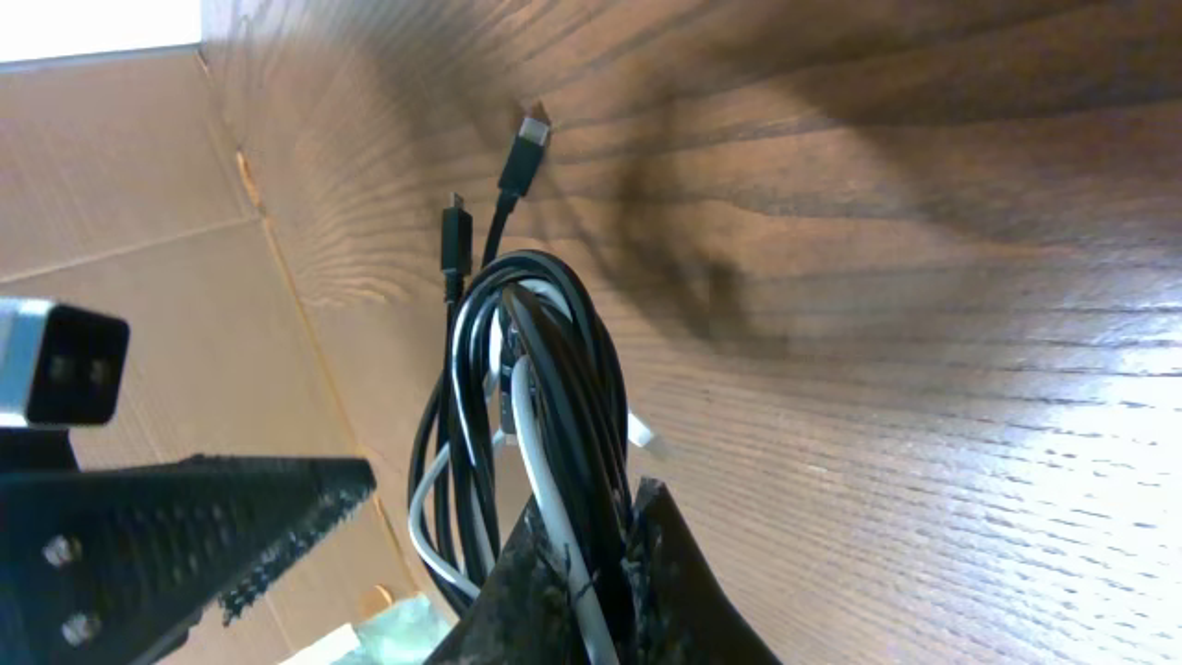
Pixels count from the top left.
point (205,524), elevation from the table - 0.132m
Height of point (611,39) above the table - 0.000m
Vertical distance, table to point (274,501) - 0.114m
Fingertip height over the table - 0.076m
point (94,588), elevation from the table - 0.160m
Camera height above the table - 0.112m
